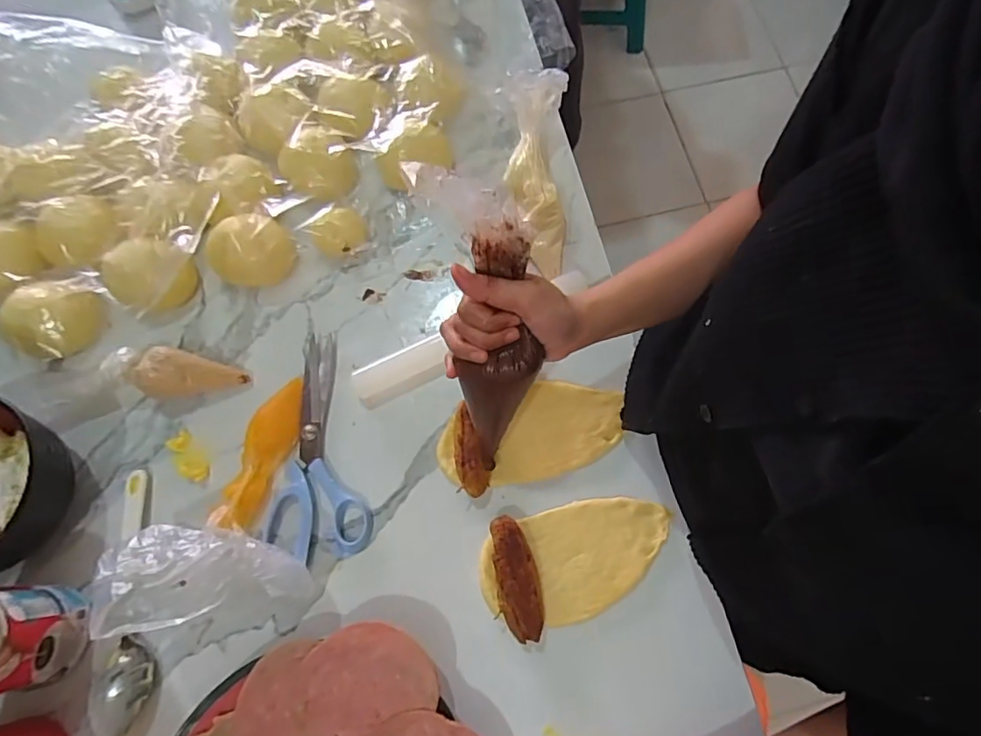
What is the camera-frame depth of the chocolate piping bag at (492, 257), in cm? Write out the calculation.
Edges: (413, 163), (490, 468)
Actual size across the view ≈ 22.3 cm
Size in pixels = √((490 - 413)² + (468 - 163)²) = 315 px
Focal length ≈ 550 px
Depth = focal length · actual size / size in pixels = 550 · 22.3 / 315 = 38.9 cm
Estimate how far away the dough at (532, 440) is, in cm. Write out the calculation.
Edges: (437, 461), (621, 407)
Actual size across the view ≈ 16.3 cm
Size in pixels = √((621 - 437)² + (461 - 407)²) = 192 px
Depth = focal length · actual size / size in pixels = 550 · 16.3 / 192 = 46.7 cm
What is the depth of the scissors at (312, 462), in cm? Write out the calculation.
Edges: (335, 336), (289, 551)
Actual size across the view ≈ 18.6 cm
Size in pixels = √((335 - 289)² + (551 - 336)²) = 220 px
Depth = focal length · actual size / size in pixels = 550 · 18.6 / 220 = 46.5 cm
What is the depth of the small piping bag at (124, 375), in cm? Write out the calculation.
Edges: (27, 412), (230, 363)
Actual size across the view ≈ 17.8 cm
Size in pixels = √((230 - 27)² + (412 - 363)²) = 209 px
Depth = focal length · actual size / size in pixels = 550 · 17.8 / 209 = 46.8 cm
